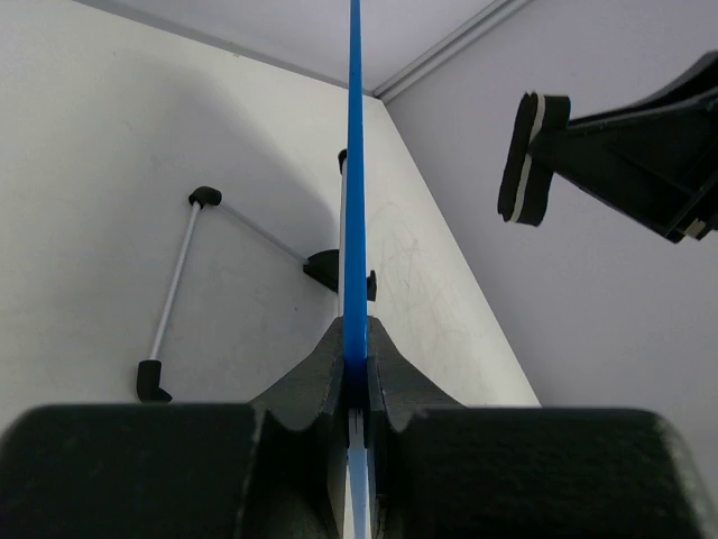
The camera is separated from the surface at column 531, row 20 by seventy-one centimetres.
Of the surface at column 364, row 209 and the surface at column 102, row 134, the one farther from the camera is the surface at column 102, row 134.
For the surface at column 300, row 202 versus the surface at column 576, row 268, closer to the camera is the surface at column 300, row 202.
The surface at column 337, row 115 appears at a camera distance of fifty-nine centimetres.
The scene depth at the surface at column 91, row 375 is twenty centimetres.
